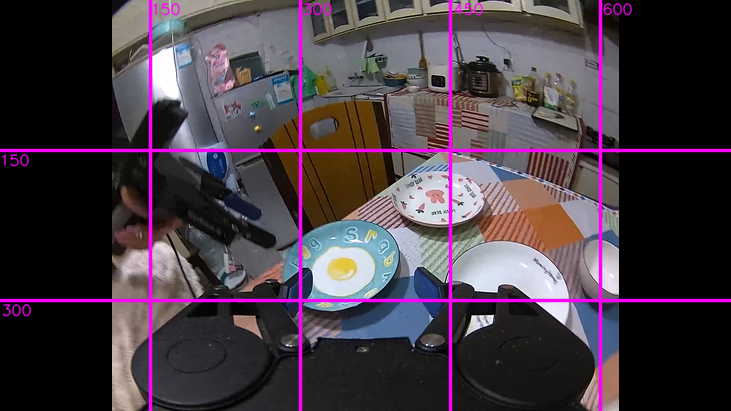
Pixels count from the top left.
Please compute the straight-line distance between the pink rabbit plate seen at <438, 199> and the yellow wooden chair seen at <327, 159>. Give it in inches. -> around 13.5 inches
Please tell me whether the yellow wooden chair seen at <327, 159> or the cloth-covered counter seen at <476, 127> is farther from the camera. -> the cloth-covered counter
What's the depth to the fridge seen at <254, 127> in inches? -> around 42.4 inches
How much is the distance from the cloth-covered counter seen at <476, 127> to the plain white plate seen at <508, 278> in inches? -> around 46.3 inches
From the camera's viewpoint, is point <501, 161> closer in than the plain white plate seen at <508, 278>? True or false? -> false
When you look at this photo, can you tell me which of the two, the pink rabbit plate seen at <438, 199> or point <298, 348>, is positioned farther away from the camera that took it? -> the pink rabbit plate seen at <438, 199>
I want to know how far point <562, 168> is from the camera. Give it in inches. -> around 35.5 inches
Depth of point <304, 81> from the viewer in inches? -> around 77.7 inches
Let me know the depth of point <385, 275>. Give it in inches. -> around 13.5 inches
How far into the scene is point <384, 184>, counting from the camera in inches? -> around 31.5 inches
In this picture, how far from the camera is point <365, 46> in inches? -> around 68.1 inches
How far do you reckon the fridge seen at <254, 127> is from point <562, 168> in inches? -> around 64.9 inches
